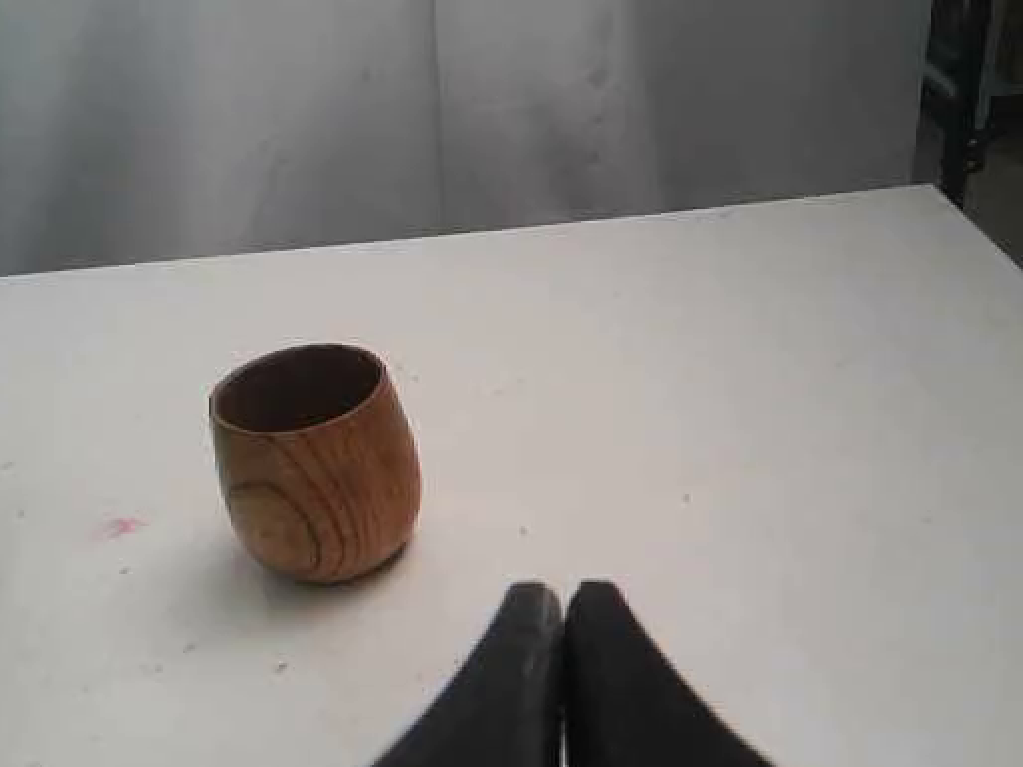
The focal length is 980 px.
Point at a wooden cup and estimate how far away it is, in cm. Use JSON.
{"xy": [313, 437], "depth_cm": 34.7}
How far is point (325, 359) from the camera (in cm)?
39.8
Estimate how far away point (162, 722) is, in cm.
34.4
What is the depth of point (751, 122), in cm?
84.6
